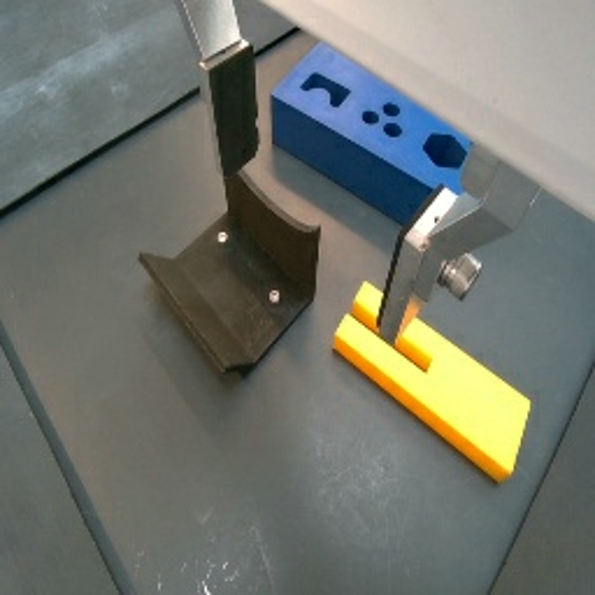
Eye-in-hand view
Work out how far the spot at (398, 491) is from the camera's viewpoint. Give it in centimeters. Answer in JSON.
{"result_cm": 27.1}
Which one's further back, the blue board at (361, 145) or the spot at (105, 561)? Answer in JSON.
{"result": "blue board at (361, 145)"}
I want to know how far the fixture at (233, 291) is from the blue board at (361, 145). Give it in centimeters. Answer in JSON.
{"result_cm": 16.9}
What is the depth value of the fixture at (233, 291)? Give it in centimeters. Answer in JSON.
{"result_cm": 33.9}
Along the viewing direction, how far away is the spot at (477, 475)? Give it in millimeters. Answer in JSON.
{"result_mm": 276}
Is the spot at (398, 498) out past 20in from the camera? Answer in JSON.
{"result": false}
